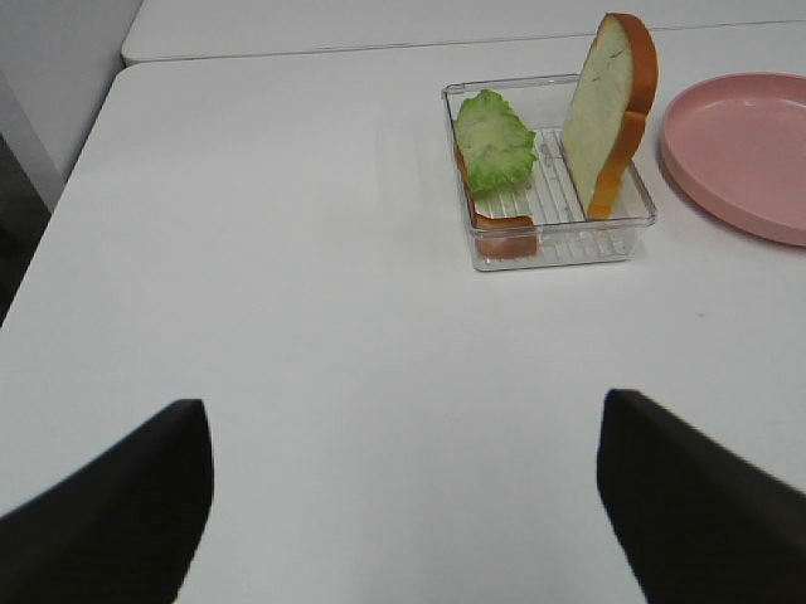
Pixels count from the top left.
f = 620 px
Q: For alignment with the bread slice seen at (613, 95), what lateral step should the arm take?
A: 16.0 centimetres to the right
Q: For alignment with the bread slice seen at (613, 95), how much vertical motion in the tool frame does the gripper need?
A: 3.3 centimetres up
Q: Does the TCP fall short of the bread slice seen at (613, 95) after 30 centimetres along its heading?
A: yes
